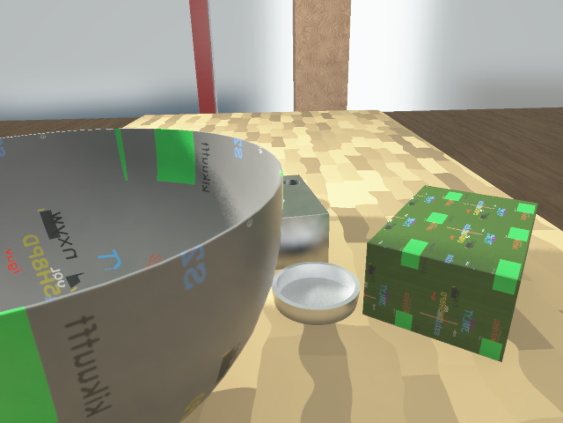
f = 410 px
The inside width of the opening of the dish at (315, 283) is 6.0 cm.
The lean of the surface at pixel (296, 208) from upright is 90 deg.
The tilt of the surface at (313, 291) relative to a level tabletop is 0 deg.
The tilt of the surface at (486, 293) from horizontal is 90 deg.
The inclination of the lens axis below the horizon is 22 deg.
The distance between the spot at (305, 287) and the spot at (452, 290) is 11.8 cm.
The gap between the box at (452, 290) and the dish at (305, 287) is 0.5 cm.
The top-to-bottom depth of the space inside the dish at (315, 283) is 1.2 cm.
